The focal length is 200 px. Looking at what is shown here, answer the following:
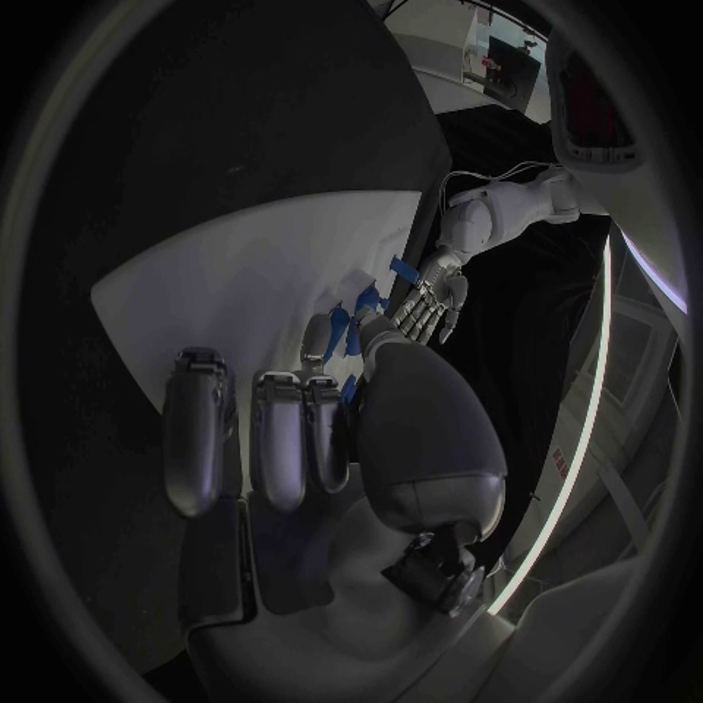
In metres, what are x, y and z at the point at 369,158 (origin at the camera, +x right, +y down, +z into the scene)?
(0.019, -0.124, 0.129)

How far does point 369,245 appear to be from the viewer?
0.667ft

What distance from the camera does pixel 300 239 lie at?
0.359ft

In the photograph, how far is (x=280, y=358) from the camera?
142mm

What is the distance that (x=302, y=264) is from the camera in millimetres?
121

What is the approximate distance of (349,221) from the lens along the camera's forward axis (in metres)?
0.15

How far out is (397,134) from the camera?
0.476ft

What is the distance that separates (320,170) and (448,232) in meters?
0.36

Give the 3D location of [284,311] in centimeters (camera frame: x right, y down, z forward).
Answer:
(-4.1, -2.1, 12.6)

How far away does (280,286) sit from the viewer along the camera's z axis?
11.2 centimetres

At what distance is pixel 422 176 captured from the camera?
275mm

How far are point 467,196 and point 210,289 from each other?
476 millimetres

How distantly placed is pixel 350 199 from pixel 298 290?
0.07 metres

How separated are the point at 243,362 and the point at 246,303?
0.03 metres

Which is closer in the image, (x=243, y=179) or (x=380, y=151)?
(x=243, y=179)

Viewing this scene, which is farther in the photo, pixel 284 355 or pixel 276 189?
pixel 284 355

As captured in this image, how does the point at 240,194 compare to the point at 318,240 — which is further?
the point at 318,240

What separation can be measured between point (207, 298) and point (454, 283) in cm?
43.1

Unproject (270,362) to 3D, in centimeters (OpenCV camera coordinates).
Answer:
(-5.4, 0.6, 13.3)

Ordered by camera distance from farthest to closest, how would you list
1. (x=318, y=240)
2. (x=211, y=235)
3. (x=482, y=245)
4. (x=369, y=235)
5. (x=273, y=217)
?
(x=482, y=245) > (x=369, y=235) > (x=318, y=240) > (x=273, y=217) > (x=211, y=235)

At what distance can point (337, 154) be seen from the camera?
0.10 metres

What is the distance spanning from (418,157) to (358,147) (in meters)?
0.18

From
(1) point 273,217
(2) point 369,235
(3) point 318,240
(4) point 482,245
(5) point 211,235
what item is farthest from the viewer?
(4) point 482,245
